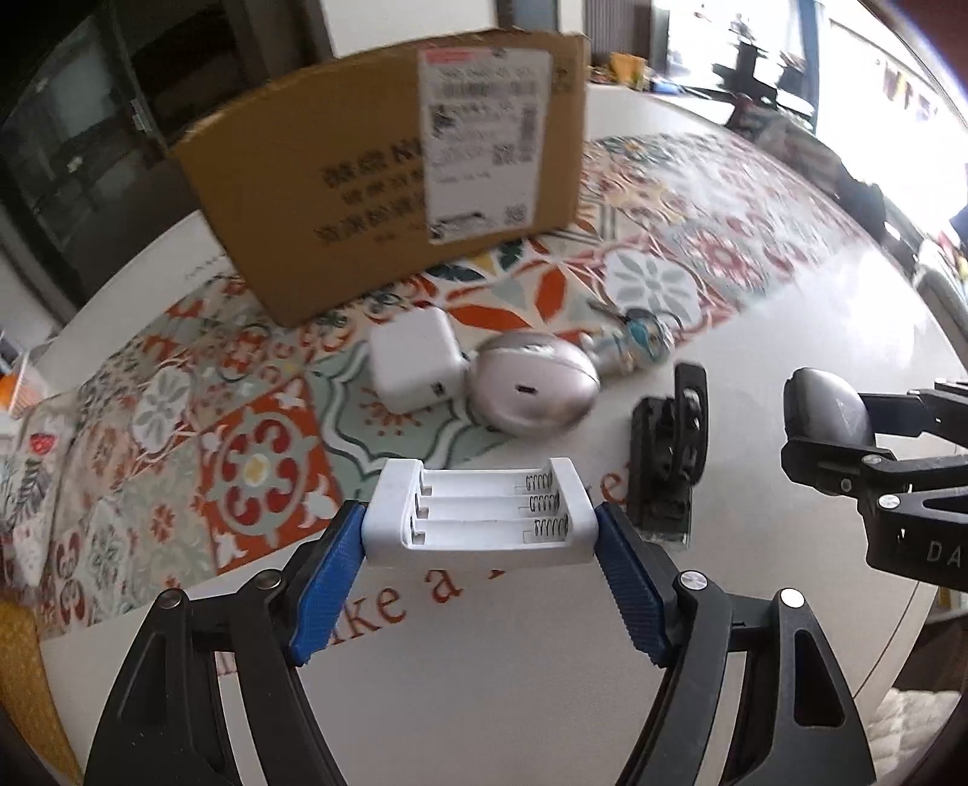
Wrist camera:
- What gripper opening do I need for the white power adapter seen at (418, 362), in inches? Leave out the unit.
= 1.8
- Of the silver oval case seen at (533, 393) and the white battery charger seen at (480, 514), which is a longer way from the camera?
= silver oval case
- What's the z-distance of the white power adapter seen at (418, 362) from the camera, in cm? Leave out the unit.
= 17.2
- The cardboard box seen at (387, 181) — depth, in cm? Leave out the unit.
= 17.0
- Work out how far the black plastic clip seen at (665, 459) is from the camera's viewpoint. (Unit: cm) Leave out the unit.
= 13.7
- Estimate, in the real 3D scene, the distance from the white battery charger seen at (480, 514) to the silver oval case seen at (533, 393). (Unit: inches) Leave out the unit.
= 2.4
